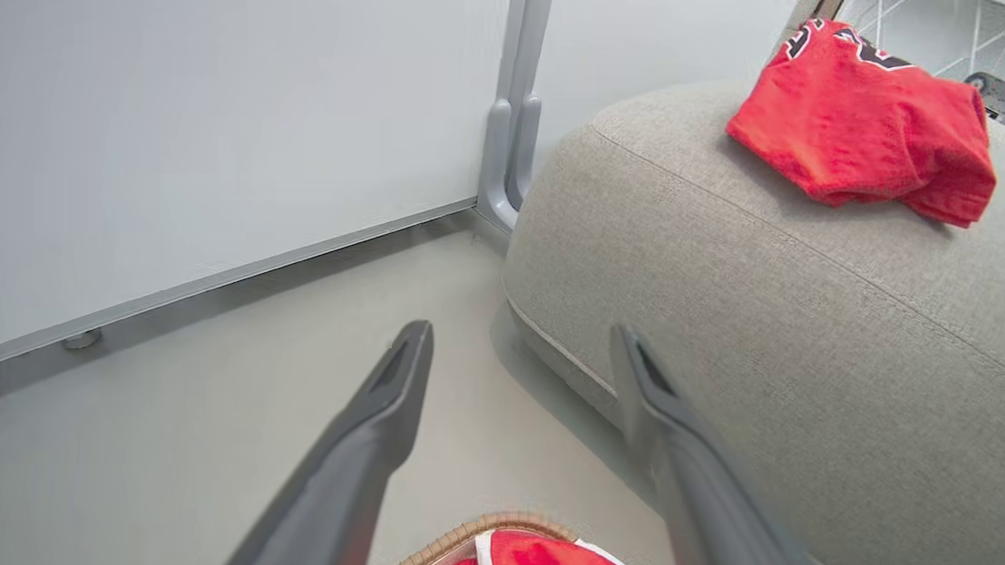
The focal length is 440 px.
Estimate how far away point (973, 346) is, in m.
0.265
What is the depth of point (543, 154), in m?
0.795
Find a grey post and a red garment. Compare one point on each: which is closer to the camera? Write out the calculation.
Grey post: pixel (512, 119), depth ≈ 68.1 cm
Red garment: pixel (863, 136), depth ≈ 29.5 cm
Depths: 29.5 < 68.1
Answer: red garment
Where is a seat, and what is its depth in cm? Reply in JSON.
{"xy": [743, 298], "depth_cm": 32.6}
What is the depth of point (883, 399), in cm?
28.5
